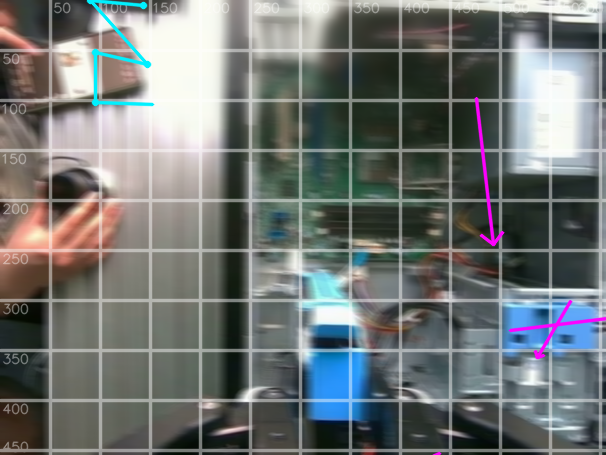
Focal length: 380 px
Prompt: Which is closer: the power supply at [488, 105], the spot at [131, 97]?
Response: The power supply at [488, 105]

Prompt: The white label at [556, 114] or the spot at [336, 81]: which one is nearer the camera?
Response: The white label at [556, 114]

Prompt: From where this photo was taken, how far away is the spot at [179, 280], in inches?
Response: 19.3 in

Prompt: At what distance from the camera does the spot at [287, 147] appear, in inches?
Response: 18.2 in

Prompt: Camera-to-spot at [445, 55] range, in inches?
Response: 14.7 in

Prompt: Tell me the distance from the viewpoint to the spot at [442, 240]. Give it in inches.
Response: 18.9 in

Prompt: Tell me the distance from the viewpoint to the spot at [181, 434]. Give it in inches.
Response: 3.6 in

